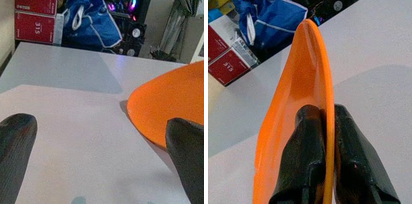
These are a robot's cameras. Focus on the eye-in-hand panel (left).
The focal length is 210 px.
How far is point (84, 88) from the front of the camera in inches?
19.75

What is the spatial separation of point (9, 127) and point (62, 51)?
0.719 metres

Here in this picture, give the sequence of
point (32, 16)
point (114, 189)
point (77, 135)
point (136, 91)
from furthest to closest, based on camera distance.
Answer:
point (32, 16) > point (136, 91) > point (77, 135) > point (114, 189)

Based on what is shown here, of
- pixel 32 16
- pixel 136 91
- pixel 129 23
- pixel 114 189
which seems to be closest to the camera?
pixel 114 189

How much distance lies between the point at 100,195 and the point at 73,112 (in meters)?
0.185

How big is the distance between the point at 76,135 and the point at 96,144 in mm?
36

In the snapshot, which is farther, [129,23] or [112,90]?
[129,23]

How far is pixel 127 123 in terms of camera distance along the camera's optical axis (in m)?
0.398

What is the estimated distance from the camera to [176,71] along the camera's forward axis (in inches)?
17.97

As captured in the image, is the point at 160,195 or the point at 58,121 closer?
the point at 160,195

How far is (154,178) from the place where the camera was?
283mm

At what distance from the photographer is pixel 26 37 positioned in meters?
0.819

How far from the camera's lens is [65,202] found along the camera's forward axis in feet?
0.732

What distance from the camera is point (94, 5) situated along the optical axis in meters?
0.921

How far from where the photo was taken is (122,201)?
0.787 feet

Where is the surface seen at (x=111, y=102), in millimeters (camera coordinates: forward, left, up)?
(463, -21, -1)

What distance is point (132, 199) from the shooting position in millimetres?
246

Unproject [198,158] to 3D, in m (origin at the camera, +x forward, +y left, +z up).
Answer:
(0.079, -0.035, -0.021)

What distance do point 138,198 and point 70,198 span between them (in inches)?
3.23

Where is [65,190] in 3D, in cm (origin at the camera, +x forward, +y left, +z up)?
(23.6, 4.2, -10.3)

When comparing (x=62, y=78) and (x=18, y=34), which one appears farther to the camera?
(x=18, y=34)

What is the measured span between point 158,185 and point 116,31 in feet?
2.673
